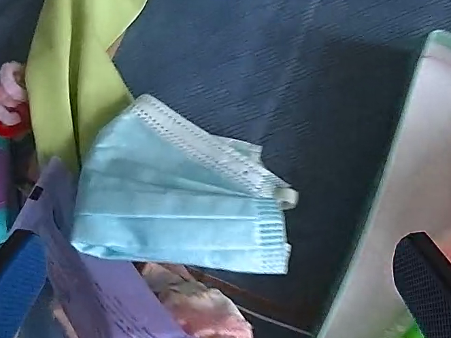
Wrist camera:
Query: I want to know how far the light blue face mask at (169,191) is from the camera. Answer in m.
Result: 0.17
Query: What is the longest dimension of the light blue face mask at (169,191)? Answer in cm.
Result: 10
